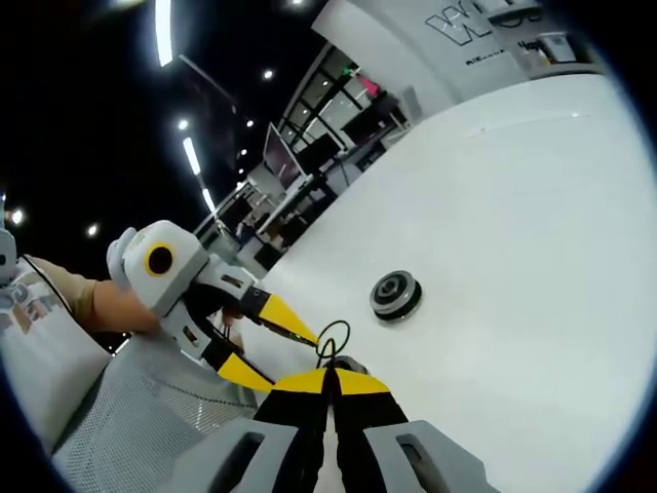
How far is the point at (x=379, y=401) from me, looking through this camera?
6.9 centimetres
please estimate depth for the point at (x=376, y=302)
17.9 centimetres
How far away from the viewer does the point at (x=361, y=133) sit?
233.5 centimetres
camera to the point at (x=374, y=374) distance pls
14.5 centimetres
